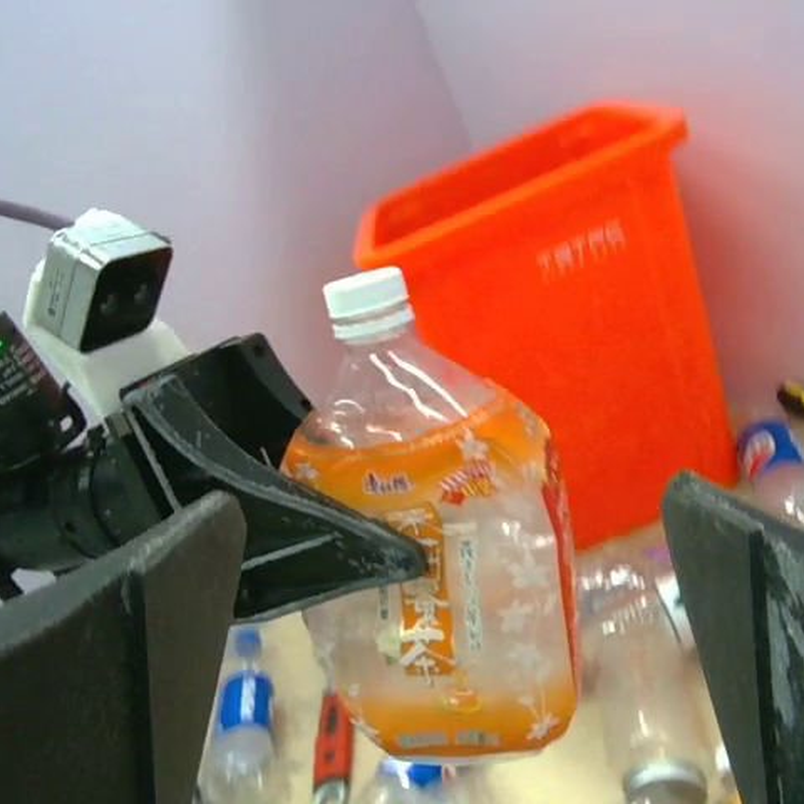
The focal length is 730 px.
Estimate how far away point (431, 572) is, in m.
0.271
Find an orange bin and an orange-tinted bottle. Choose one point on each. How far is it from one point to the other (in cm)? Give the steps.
Orange bin: at (535, 242), depth ≈ 65.1 cm
Orange-tinted bottle: at (446, 649), depth ≈ 27.8 cm
Difference in the image plane ≈ 25.6 cm
Depth difference = 65.1 - 27.8 = 37.3 cm
Total distance = sqrt(difference in the image plane^2 + depth difference^2) = sqrt(25.6^2 + 37.3^2) = 45.2 cm
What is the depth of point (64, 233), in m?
0.263
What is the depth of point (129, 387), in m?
0.280
